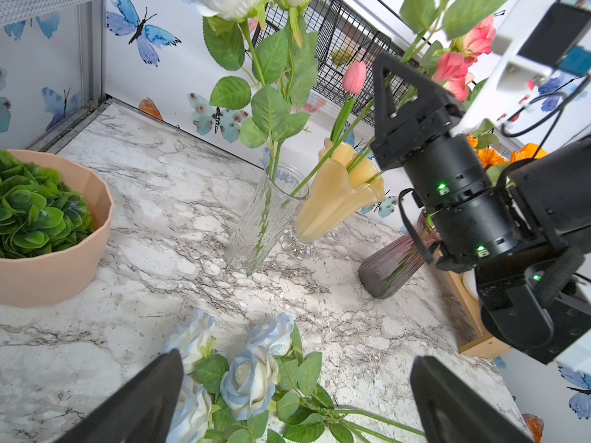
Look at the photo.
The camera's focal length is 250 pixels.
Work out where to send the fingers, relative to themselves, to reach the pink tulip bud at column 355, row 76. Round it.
right: 9 centimetres / up: 11 centimetres / forward: 38 centimetres
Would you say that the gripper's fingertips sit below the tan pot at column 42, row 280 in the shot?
yes
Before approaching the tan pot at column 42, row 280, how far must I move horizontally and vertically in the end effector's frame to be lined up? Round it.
left: 25 centimetres / down: 7 centimetres
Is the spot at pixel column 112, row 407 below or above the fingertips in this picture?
below
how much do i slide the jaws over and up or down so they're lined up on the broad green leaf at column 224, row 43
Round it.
left: 7 centimetres / up: 13 centimetres
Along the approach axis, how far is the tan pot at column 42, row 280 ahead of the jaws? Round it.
approximately 13 centimetres
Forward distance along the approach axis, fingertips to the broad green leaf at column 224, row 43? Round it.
approximately 23 centimetres
